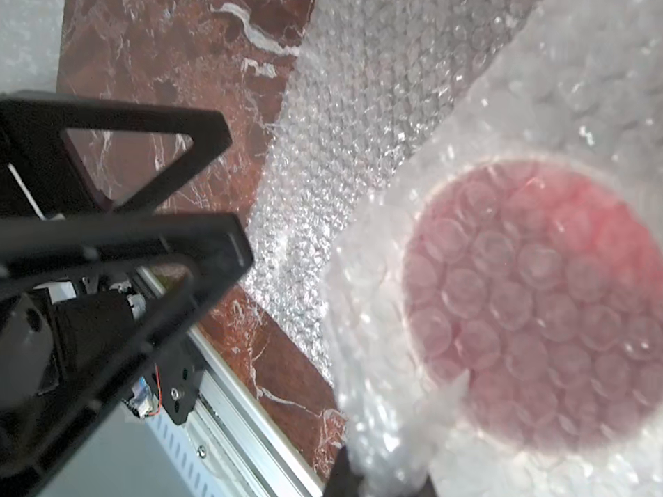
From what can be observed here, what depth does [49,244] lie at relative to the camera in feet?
0.321

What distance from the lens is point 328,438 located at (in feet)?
1.055

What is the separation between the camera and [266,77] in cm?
31.0

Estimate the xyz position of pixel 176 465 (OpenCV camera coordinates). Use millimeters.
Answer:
(-135, 178, 456)

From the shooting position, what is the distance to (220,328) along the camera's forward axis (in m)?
0.388

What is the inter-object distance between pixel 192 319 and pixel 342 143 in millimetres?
176

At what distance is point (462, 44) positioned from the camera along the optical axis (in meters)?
0.214

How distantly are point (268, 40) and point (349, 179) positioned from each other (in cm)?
10.9

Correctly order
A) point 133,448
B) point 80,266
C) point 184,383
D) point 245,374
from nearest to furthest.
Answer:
point 80,266 → point 245,374 → point 184,383 → point 133,448

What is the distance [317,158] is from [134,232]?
7.66 inches

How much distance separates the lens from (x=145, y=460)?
0.503m

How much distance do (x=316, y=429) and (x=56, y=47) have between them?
0.534 meters

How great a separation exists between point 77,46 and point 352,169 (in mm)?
386

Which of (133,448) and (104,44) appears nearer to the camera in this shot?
(104,44)

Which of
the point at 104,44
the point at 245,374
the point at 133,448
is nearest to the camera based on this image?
the point at 245,374

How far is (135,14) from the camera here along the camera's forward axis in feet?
1.350

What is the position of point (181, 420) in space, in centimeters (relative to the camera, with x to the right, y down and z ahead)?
(-12.5, 13.4, 43.0)

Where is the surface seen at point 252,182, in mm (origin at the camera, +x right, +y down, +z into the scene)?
(-54, -44, 336)

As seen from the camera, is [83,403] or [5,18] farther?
[5,18]

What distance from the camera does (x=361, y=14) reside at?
251mm

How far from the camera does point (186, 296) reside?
11.6 centimetres

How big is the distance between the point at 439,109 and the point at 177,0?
25.3cm

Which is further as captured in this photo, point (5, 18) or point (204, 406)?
point (5, 18)
